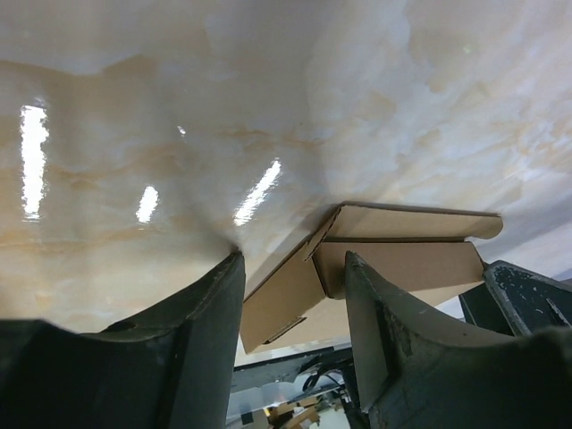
> Which of the surface at (510,86) or the surface at (262,344) is the shorter distance from the camera?
The closer one is the surface at (510,86).
> From the camera's point of view, is the surface at (368,67) more than 12 cm away? (yes/no)
no
> What's farther from the viewpoint: the surface at (88,272) or the surface at (292,26)?
The more distant is the surface at (88,272).
> Depth to the surface at (217,223), please.
It's about 12.3 cm away.
> distance the surface at (292,26) and the surface at (510,86)
It's about 7.7 cm.
> Give me the range from the camera to the surface at (19,244).
About 10.1 cm from the camera.
